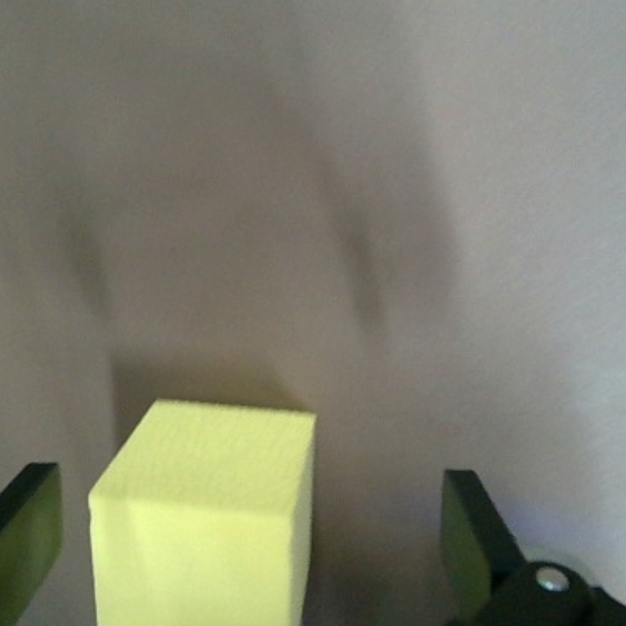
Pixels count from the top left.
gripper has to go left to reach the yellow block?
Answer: Yes.
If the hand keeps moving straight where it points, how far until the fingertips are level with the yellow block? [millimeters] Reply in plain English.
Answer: 7 mm in the pointing direction.
